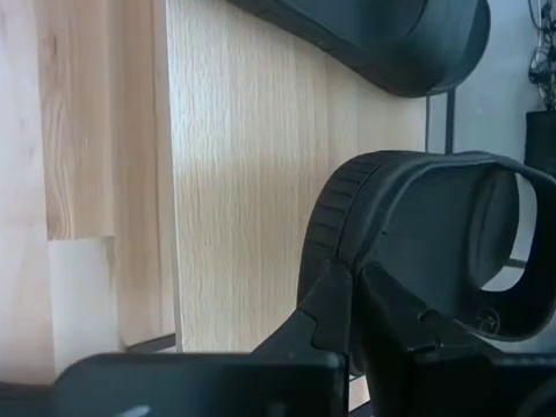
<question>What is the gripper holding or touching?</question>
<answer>A black slipper-like shoe</answer>
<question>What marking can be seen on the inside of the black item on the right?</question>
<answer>There is a small round emblem on its inner surface.</answer>
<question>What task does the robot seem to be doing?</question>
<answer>Handling a black slipper or sandal</answer>
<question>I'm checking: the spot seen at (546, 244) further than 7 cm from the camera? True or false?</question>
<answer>true</answer>
